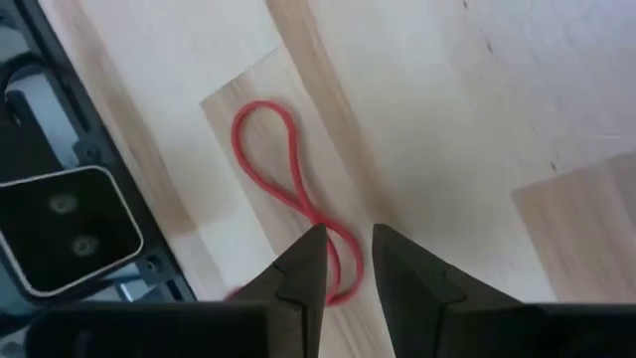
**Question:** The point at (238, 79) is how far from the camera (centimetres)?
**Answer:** Somewhere near 11.9 centimetres.

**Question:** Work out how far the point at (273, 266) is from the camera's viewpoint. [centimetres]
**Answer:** Depth: 7.4 centimetres.

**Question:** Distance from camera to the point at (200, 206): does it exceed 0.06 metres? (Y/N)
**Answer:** Y

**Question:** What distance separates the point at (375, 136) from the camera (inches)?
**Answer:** Estimated at 4.2 inches.

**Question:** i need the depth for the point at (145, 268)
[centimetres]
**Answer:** Close to 15.6 centimetres.

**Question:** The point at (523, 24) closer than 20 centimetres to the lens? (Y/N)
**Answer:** Y

